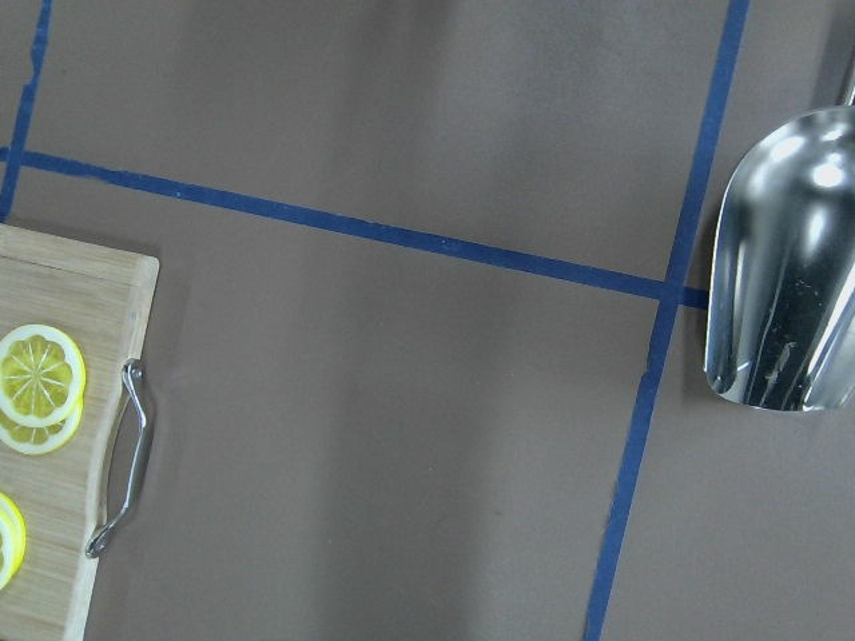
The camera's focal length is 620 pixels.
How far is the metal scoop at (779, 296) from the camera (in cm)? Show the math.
Actual span: about 13.8 cm
Edges: (779, 127), (779, 410)
Span in pixels = 410 - 127 = 283 px
Distance = focal length * actual span / span in pixels = 620 * 13.8 / 283 = 30.2 cm
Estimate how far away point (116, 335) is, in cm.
35.5
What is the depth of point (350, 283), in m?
0.354
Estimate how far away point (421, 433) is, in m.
0.348
